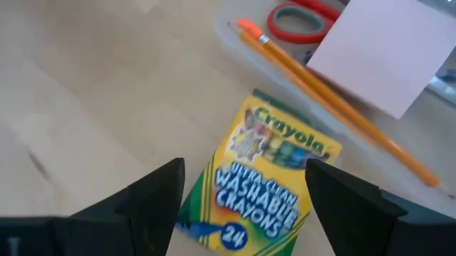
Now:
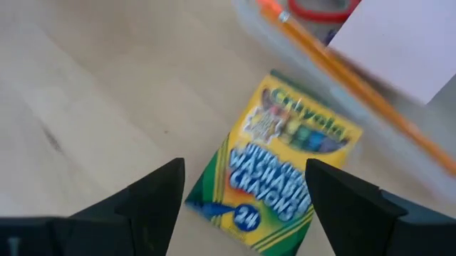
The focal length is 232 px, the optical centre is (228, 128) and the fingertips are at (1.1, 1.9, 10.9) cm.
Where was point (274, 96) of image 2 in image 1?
[257, 115]
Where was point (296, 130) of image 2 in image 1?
[278, 148]
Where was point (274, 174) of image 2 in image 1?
[259, 191]
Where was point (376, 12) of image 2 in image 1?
[348, 33]
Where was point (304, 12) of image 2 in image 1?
[283, 34]
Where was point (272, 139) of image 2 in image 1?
[256, 157]
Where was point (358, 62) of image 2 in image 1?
[335, 80]
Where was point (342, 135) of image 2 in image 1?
[323, 150]
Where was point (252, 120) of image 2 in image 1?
[236, 140]
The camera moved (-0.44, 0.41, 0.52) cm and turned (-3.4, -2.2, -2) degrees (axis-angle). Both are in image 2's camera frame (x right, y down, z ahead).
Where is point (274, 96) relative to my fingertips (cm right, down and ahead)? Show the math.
Same point in image 1: (257, 115)
Lens distortion: small
Without the rotation = (257, 115) rotated by (3.4, 2.2, 2) degrees = (267, 102)
Disparity in x = 267 - 274 = -7 px, too small to triangulate
Depth ≈ 15.7 cm
Right of the camera = (x - centre x) · depth / focal length = (274 - 228) · 15.7 / 232 = 3.1 cm
Down from the camera = (y - centre y) · depth / focal length = (96 - 128) · 15.7 / 232 = -2.2 cm
From the fingertips = (right, down, depth) - fingertips = (3.1, -2.2, 15.7) - (1.1, 1.9, 10.9) = (2.0, -4.1, 4.8) cm
Between the fingers? no
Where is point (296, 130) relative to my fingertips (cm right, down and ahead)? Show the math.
Same point in image 1: (278, 148)
Lens distortion: small
Without the rotation = (278, 148) rotated by (3.4, 2.2, 2) degrees = (287, 136)
Disparity in x = 287 - 296 = -9 px, too small to triangulate
Depth ≈ 15.1 cm
Right of the camera = (x - centre x) · depth / focal length = (296 - 228) · 15.1 / 232 = 4.4 cm
Down from the camera = (y - centre y) · depth / focal length = (130 - 128) · 15.1 / 232 = 0.1 cm
From the fingertips = (right, down, depth) - fingertips = (4.4, 0.1, 15.1) - (1.1, 1.9, 10.9) = (3.3, -1.8, 4.2) cm
Between the fingers? no
